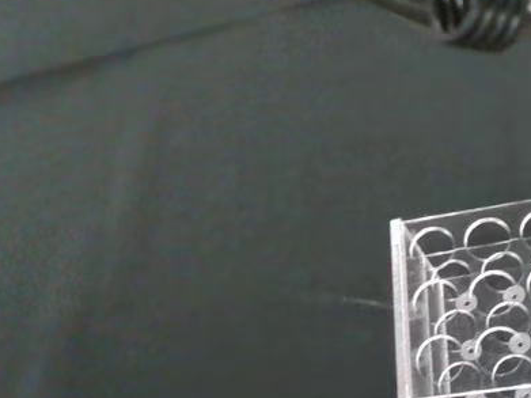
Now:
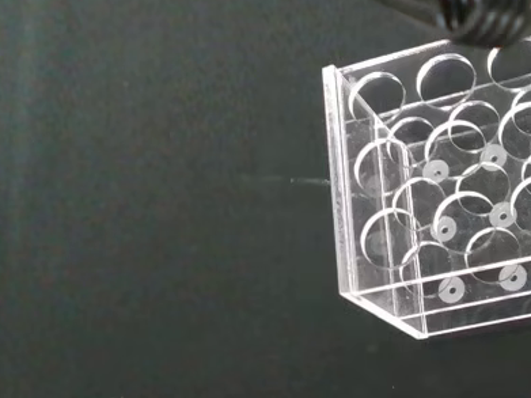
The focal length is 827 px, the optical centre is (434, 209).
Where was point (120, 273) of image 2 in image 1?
[192, 368]
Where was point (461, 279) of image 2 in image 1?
[485, 395]
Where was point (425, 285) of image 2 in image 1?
out of view
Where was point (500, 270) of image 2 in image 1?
[517, 390]
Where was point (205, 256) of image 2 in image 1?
[268, 358]
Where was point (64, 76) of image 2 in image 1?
[153, 197]
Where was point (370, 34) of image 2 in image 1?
[417, 186]
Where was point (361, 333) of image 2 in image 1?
out of view
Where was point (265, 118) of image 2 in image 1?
[325, 247]
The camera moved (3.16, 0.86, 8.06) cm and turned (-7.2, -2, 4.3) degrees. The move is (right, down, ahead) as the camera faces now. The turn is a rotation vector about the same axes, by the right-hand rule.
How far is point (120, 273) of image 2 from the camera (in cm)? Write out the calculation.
Match in image 1: (192, 368)
Lens distortion: small
Corrected for the turn = (192, 368) rotated by (7.2, 2, -4.3) degrees = (235, 277)
Shift in x = 235 - 120 = 115 px
Pixels from centre = 235 - 434 = -199 px
Depth = (focal length * move right - pixels from centre * move ahead) / shift = (827 * 3.16 - (-199) * 8.06) / 115 = (2613.32 - (-1603.94)) / 115 = 4217.26 / 115 = 36.7 cm
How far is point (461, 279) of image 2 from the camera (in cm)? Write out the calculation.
Match in image 1: (485, 395)
Lens distortion: small
Corrected for the turn = (485, 395) rotated by (7.2, 2, -4.3) degrees = (523, 283)
Shift in x = 523 - 461 = 62 px
Pixels from centre = 523 - 434 = 89 px
Depth = (focal length * move right - pixels from centre * move ahead) / shift = (827 * 3.16 - 89 * 8.06) / 62 = (2613.32 - 717.34) / 62 = 1895.98 / 62 = 30.6 cm
